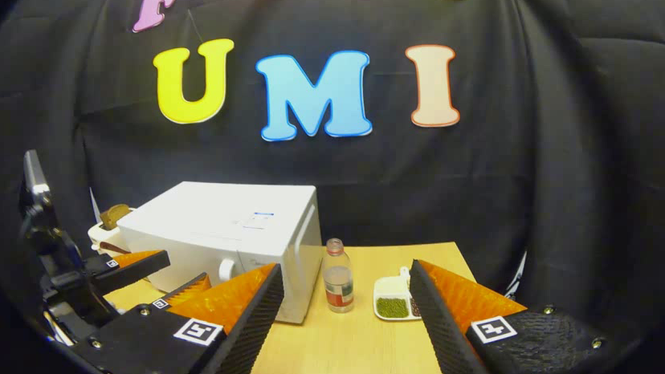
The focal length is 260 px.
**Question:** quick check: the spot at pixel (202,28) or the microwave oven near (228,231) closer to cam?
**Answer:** The microwave oven near (228,231)

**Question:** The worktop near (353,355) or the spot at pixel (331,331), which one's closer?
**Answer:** The worktop near (353,355)

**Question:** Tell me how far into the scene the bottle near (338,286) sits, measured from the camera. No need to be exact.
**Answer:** Around 18 inches

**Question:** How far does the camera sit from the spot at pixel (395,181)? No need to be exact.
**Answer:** Around 31 inches

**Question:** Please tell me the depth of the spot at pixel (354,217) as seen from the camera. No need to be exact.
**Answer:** Around 32 inches

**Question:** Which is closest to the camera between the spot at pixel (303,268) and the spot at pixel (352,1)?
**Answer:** The spot at pixel (303,268)

